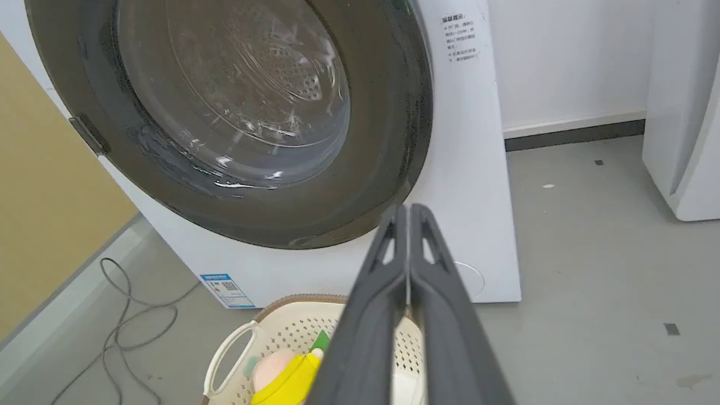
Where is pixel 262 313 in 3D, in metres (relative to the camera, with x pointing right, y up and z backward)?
(-0.150, -0.172, -0.601)

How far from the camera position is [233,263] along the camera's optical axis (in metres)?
0.708

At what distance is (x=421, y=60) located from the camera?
337 mm

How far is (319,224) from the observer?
53.0 cm

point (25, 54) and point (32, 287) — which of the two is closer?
point (25, 54)

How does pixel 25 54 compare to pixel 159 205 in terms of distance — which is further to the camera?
pixel 159 205

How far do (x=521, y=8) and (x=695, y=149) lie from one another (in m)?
0.442

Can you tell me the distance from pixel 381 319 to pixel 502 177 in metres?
0.420

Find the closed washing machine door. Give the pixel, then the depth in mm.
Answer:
(229, 85), 517 mm

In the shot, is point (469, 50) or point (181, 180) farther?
point (181, 180)

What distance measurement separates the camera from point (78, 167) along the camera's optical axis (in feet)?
3.665

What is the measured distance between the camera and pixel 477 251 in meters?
0.543

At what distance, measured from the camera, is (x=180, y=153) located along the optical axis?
1.847 ft

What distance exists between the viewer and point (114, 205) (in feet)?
3.960

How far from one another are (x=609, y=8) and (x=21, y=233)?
1.474m

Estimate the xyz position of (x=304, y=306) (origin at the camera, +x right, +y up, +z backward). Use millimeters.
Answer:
(-88, -165, -610)

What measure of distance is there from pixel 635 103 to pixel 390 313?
1008 millimetres

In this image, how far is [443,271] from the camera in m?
0.083
